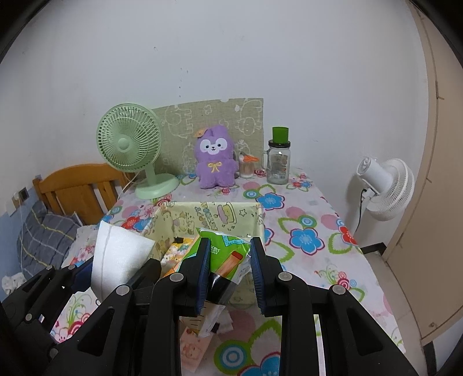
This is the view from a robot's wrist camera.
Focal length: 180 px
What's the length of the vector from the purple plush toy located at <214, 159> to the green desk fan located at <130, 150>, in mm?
It's about 261 mm.
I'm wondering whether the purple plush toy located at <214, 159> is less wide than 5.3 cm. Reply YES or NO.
NO
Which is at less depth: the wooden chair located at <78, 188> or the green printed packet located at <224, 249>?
That's the green printed packet.
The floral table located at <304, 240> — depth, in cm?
It's about 35.5 cm away.
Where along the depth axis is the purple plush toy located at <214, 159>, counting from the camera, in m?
Roughly 0.556 m from the viewpoint.
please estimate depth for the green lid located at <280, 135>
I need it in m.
Roughly 0.498 m.
